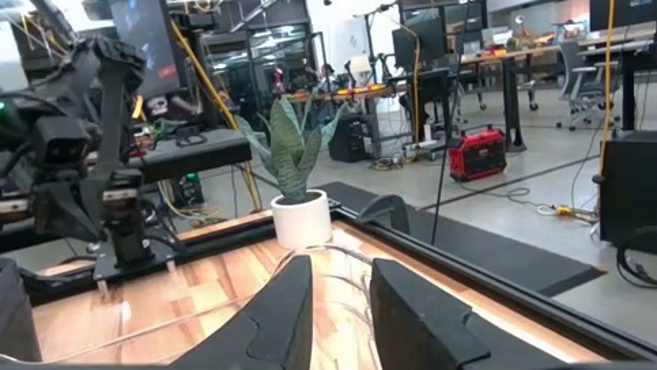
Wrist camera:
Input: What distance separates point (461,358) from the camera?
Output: about 0.06 m
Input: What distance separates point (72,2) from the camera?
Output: about 4.10 m
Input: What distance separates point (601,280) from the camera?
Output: about 2.02 m
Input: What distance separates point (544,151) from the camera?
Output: about 4.20 m
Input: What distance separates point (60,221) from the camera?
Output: about 0.44 m
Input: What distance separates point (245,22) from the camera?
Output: about 5.09 m
